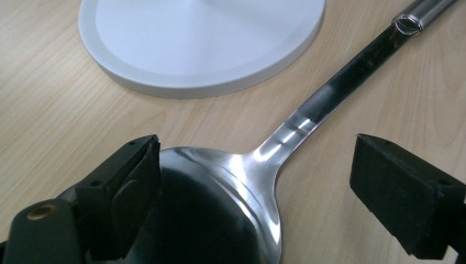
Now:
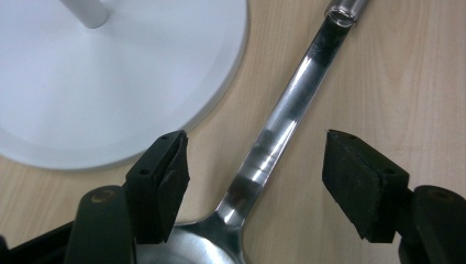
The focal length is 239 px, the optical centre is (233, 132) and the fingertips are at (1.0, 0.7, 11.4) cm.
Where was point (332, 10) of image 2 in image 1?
[400, 18]
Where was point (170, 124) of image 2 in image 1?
[234, 73]
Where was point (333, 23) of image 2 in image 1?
[396, 30]
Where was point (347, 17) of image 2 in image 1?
[415, 25]
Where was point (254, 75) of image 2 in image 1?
[317, 58]
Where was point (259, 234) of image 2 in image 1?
[293, 183]
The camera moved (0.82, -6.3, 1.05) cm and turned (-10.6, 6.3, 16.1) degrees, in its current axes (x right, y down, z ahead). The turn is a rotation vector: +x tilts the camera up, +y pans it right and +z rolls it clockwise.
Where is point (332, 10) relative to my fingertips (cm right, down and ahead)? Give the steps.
Match in image 1: (400, 18)
Lens distortion: small
Corrected for the turn = (400, 18) rotated by (10.6, -6.3, -16.1) degrees = (337, -75)
Shift in y = -75 - 10 = -85 px
Pixels from centre = -75 - 132 = -207 px
Depth = (focal length * move down - pixels from centre * move ahead) / shift = (239 * (-6.3) - (-207) * 1.05) / (-85) = (-1505.7 - (-217.35)) / (-85) = -1288.35 / (-85) = 15.2 cm
Right of the camera = (x - centre x) * depth / focal length = (332 - 233) * 15.2 / 239 = 6.3 cm
Down from the camera = (y - centre y) * depth / focal length = (10 - 132) * 15.2 / 239 = -7.8 cm
From the fingertips = (right, down, depth) - fingertips = (6.3, -7.8, 15.2) - (1.0, 0.7, 11.4) = (5.3, -8.5, 3.8) cm
Is that point where the fingertips would close? no
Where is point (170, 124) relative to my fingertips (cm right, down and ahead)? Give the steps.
Match in image 1: (234, 73)
Lens distortion: small
Corrected for the turn = (234, 73) rotated by (10.6, -6.3, -16.1) degrees = (183, 29)
Shift in y = 29 - 124 = -95 px
Pixels from centre = 29 - 132 = -103 px
Depth = (focal length * move down - pixels from centre * move ahead) / shift = (239 * (-6.3) - (-103) * 1.05) / (-95) = (-1505.7 - (-108.15)) / (-95) = -1397.55 / (-95) = 14.7 cm
Right of the camera = (x - centre x) * depth / focal length = (170 - 233) * 14.7 / 239 = -3.9 cm
Down from the camera = (y - centre y) * depth / focal length = (124 - 132) * 14.7 / 239 = -0.5 cm
From the fingertips = (right, down, depth) - fingertips = (-3.9, -0.5, 14.7) - (1.0, 0.7, 11.4) = (-4.9, -1.2, 3.3) cm
Is that point where the fingertips would close? no
